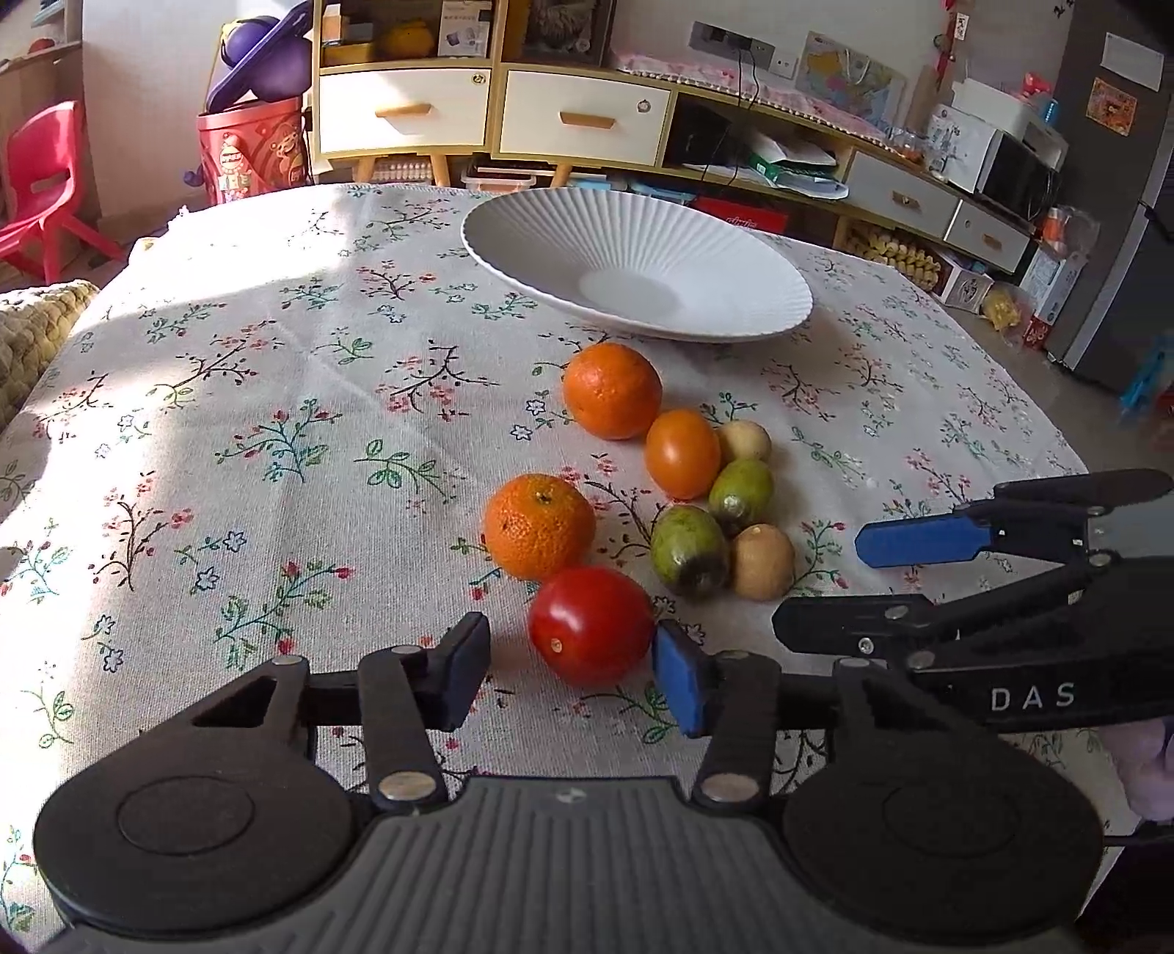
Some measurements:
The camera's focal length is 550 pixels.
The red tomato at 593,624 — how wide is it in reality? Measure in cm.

3.3 cm

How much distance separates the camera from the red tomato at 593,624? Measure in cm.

14.5 cm

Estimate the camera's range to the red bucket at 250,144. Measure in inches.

32.5 in

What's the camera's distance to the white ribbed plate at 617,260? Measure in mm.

343 mm

